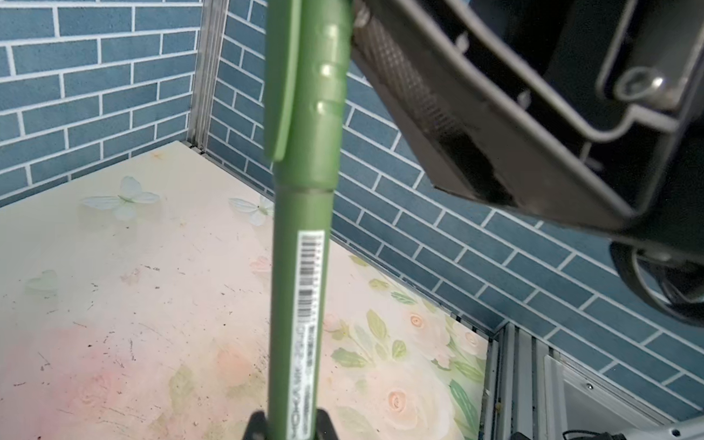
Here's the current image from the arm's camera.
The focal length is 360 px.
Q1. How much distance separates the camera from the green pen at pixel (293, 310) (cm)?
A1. 7.1 cm.

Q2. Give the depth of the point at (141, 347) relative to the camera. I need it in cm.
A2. 39.6 cm.

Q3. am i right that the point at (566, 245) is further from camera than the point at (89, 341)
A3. Yes.

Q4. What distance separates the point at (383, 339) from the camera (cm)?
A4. 56.7 cm.

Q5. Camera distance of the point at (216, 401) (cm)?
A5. 39.4 cm.

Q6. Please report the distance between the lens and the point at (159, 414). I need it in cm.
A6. 35.8 cm.

